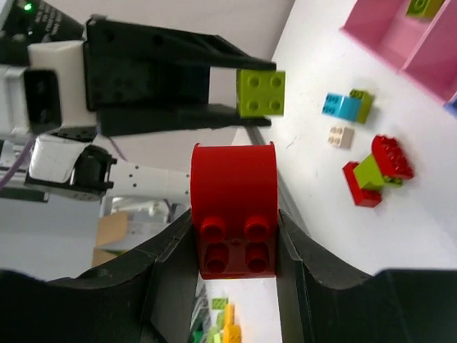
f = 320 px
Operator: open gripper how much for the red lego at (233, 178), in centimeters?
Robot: about 3.1cm
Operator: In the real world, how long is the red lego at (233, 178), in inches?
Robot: about 2.0in
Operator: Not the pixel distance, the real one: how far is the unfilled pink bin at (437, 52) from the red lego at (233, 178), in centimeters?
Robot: about 32.0cm
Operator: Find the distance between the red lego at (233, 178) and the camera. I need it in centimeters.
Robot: about 11.4cm
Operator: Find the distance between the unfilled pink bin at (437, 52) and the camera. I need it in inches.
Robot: about 13.0in
